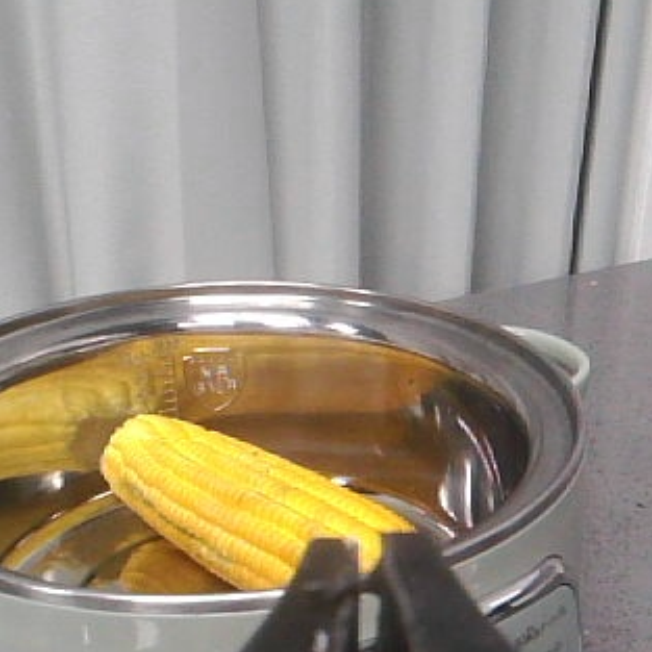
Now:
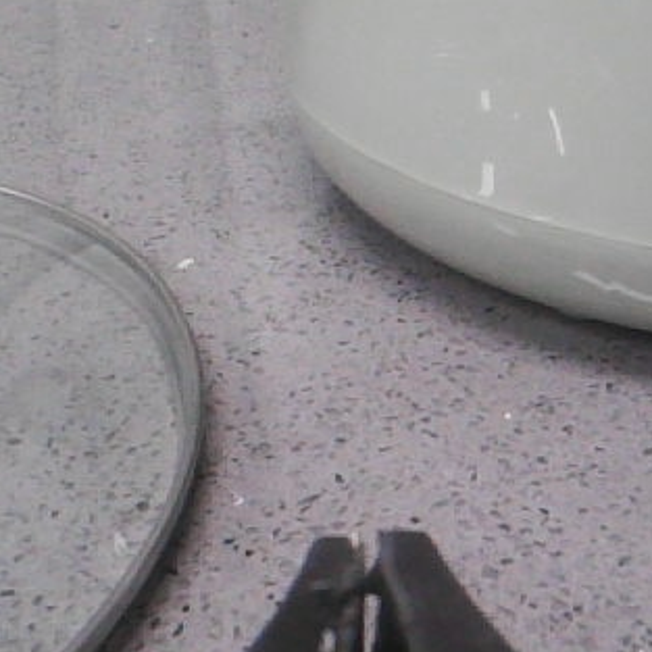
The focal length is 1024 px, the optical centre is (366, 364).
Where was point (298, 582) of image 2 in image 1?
on the gripper
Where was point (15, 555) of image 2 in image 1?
out of view
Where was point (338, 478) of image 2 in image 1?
out of view
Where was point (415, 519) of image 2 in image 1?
out of view
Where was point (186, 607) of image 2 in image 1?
out of view
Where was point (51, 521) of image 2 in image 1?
out of view
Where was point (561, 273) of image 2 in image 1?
out of view
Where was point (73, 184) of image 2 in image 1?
out of view
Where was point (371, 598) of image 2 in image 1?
on the gripper
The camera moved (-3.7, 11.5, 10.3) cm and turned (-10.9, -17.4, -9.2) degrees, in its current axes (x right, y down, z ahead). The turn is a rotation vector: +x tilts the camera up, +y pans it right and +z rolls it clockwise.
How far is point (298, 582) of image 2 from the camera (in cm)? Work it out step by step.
In image 1: it moves with the camera, so can't triangulate
Depth by eye ≈ 9.9 cm
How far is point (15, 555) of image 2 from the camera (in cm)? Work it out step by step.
In image 1: out of view, so can't triangulate
Depth by eye ≈ 18.8 cm
